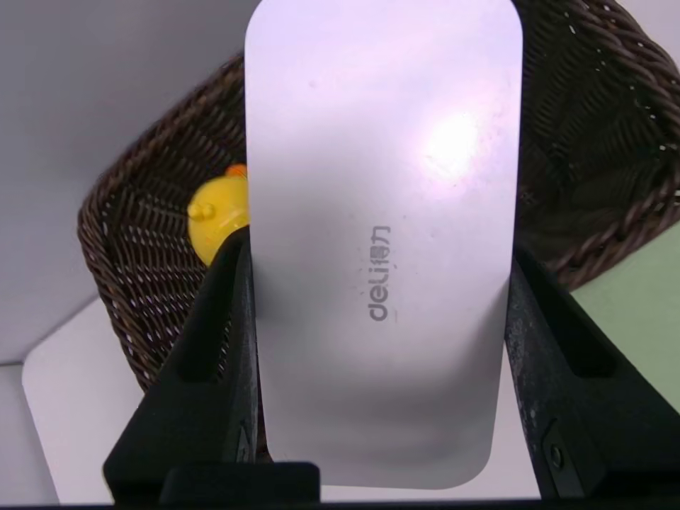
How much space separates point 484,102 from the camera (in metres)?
0.11

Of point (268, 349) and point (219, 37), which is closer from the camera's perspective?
point (268, 349)

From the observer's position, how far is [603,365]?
90 millimetres

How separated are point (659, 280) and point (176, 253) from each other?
30.6 cm

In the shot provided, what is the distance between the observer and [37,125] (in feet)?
0.78

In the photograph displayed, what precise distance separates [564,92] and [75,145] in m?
0.27

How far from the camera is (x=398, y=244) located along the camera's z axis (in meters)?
0.12

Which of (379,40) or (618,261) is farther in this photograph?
(618,261)

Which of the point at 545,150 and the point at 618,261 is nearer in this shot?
the point at 618,261

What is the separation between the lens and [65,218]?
1.009 feet

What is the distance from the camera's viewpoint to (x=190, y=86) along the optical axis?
26.1 centimetres

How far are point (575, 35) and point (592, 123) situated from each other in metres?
0.05

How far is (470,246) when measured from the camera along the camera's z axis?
0.12 m

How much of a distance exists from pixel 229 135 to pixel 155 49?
2.64 inches

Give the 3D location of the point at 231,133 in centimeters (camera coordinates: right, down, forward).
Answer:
(-6.8, -7.6, 28.5)

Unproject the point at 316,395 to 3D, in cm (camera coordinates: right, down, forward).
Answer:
(-0.7, 3.9, 12.8)

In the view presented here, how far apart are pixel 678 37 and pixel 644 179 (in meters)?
0.15

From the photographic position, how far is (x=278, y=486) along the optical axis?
0.06 metres

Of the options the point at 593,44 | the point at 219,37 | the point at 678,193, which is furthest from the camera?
the point at 219,37

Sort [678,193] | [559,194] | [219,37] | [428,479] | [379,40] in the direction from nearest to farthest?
[379,40]
[428,479]
[678,193]
[219,37]
[559,194]

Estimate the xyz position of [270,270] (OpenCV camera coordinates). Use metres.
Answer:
(-0.018, 0.004, 0.121)

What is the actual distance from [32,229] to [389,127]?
0.952 feet

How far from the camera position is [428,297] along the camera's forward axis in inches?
4.68
